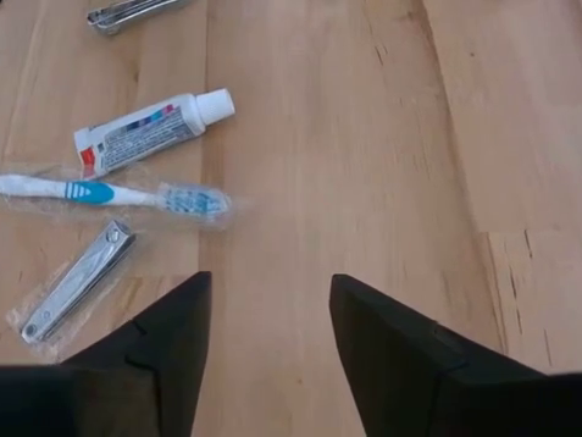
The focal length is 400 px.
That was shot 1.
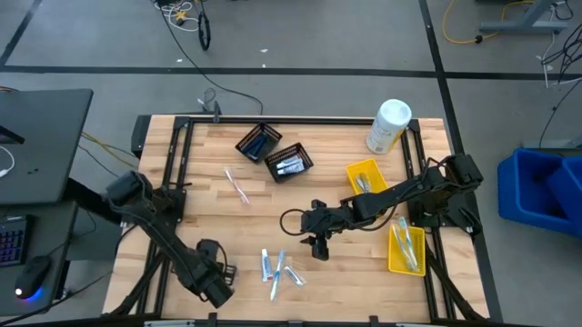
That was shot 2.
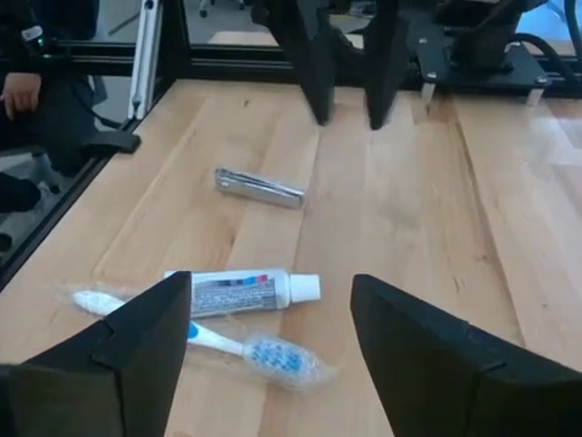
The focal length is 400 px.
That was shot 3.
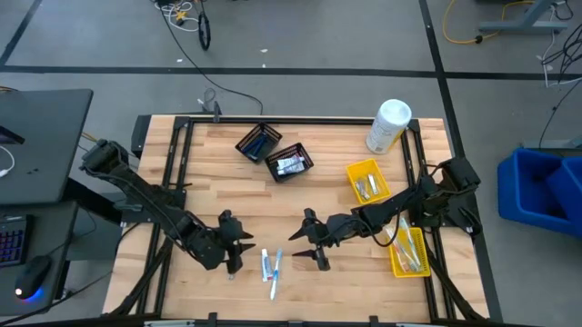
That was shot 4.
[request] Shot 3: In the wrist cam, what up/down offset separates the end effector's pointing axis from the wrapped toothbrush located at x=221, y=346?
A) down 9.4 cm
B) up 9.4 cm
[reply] A
